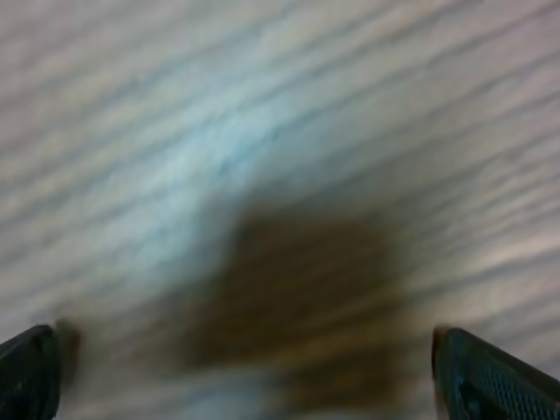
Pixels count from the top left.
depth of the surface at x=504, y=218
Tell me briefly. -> Relative to the camera, the surface at x=504, y=218 sits at a depth of 0.100 m.
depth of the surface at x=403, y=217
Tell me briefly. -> Relative to the camera, the surface at x=403, y=217 sits at a depth of 0.099 m.
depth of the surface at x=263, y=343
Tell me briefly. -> Relative to the camera, the surface at x=263, y=343 sits at a depth of 0.098 m.
